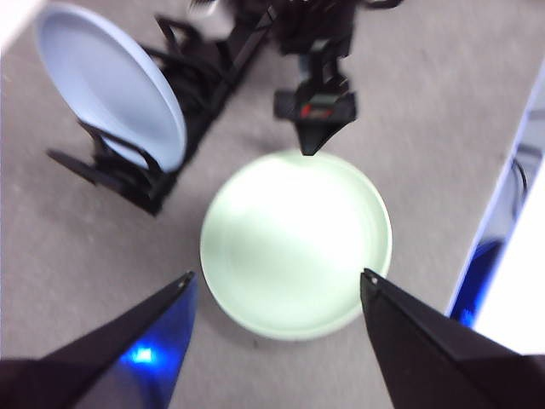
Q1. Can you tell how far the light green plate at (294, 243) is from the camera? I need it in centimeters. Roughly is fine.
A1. 42

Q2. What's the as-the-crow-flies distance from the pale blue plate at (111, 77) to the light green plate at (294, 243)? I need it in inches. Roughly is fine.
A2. 11

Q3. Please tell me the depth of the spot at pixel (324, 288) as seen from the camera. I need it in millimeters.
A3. 398

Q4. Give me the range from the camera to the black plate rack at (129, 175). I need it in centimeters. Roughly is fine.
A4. 48

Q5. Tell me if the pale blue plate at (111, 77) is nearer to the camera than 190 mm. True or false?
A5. false

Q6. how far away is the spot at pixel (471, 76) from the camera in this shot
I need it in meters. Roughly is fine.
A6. 0.44

